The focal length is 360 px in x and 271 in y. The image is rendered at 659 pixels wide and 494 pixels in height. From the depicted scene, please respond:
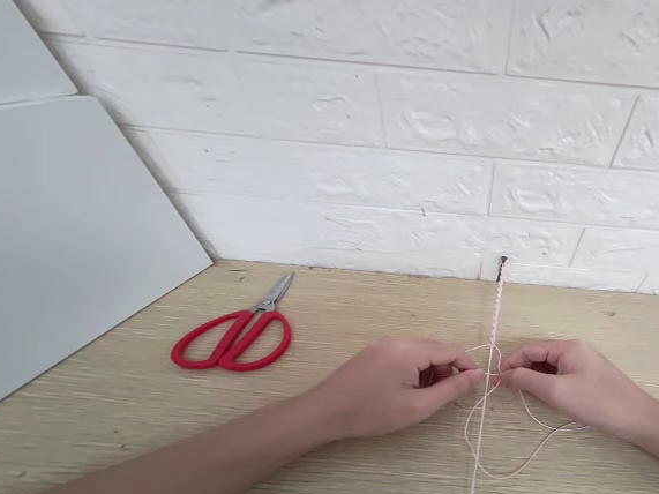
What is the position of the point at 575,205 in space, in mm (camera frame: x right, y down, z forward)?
(223, -60, 303)

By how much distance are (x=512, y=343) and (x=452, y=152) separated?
0.240m

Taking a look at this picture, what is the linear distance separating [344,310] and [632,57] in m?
0.380

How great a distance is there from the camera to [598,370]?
19.9 centimetres

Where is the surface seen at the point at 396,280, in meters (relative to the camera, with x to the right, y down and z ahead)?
(0.075, 0.051, 0.450)

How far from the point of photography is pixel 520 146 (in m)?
0.291

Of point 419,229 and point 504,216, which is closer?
point 504,216

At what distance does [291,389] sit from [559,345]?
0.230 meters

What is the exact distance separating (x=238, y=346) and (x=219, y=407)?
0.229ft

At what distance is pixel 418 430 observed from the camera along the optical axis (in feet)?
0.861

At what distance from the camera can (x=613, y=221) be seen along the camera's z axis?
29.6cm

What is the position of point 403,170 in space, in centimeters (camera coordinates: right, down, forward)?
(6.5, -9.4, 35.3)

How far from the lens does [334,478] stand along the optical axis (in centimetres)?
24.8

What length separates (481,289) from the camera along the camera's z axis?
15.68 inches

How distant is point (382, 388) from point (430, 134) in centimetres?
26.7

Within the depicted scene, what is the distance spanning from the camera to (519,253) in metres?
0.368

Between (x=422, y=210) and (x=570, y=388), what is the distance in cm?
26.1

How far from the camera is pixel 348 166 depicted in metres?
0.375

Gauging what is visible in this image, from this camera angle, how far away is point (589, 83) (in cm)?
24.0
